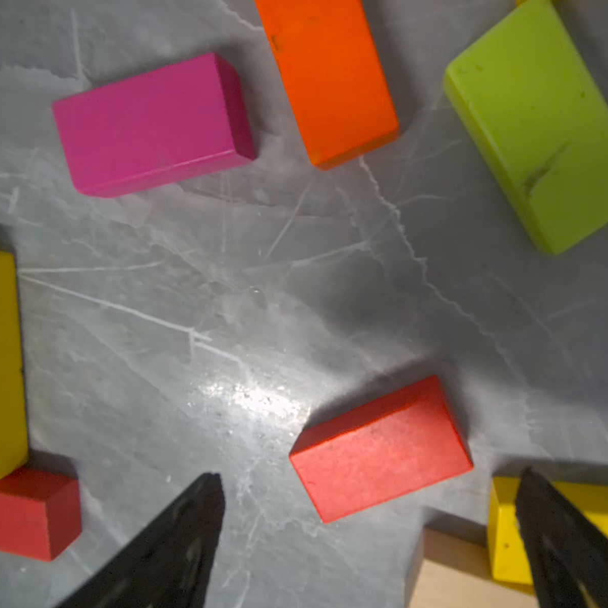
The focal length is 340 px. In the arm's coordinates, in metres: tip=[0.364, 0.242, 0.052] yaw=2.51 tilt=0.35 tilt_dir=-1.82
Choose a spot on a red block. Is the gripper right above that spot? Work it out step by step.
Red block: pixel (389, 448)
Where the gripper would land: (365, 443)
Gap right in the image ≈ 0.008 m
Gap up in the image ≈ -0.001 m
Image right, in the arm's axes = (cos(yaw), sin(yaw)) = (cos(2.51), sin(2.51)) = (-0.807, 0.590)
Image up, in the arm's axes = (-sin(yaw), cos(yaw)) = (-0.590, -0.807)
Move = gap right * image right + gap up * image up = 0.008 * (-0.807, 0.590) + (-0.001) * (-0.590, -0.807) = (-0.006, 0.006) m
Goal = tip + move = (0.364, 0.242) + (-0.006, 0.006) = (0.358, 0.248) m
Distance to move = sqrt((-0.006)^2 + 0.006^2) = 0.008 m
Lined up (within 0.02 m)? 0.008 < 0.02, so yes
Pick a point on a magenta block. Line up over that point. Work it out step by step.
Magenta block: pixel (155, 130)
Where the gripper would land: (365, 443)
Gap right in the image ≈ -0.070 m
Gap up in the image ≈ 0.097 m
Image right, in the arm's axes = (cos(yaw), sin(yaw)) = (cos(2.51), sin(2.51)) = (-0.807, 0.590)
Image up, in the arm's axes = (-sin(yaw), cos(yaw)) = (-0.590, -0.807)
Move = gap right * image right + gap up * image up = -0.070 * (-0.807, 0.590) + 0.097 * (-0.590, -0.807) = (-0.001, -0.120) m
Goal = tip + move = (0.364, 0.242) + (-0.001, -0.120) = (0.363, 0.122) m
Distance to move = sqrt((-0.001)^2 + (-0.120)^2) = 0.120 m
Lined up before the move (within 0.02 m)? 0.120 >= 0.02, so no
